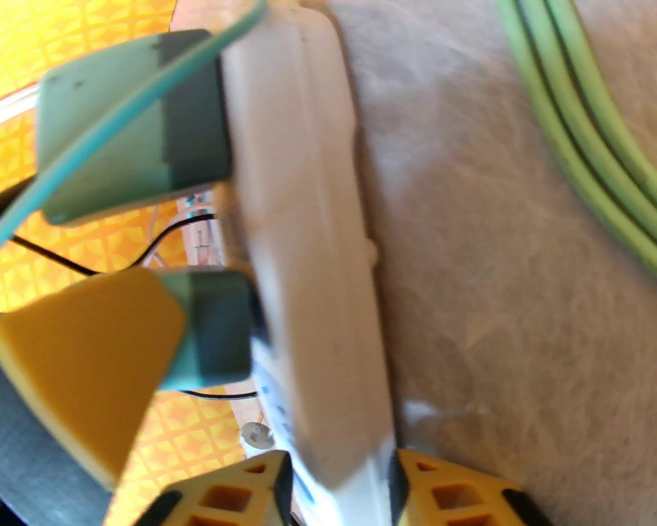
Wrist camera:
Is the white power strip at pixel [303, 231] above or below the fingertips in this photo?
above
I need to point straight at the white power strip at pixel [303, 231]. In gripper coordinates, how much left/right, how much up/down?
0.3 inches to the left / 2.4 inches up
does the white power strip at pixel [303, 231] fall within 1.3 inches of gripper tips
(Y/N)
N
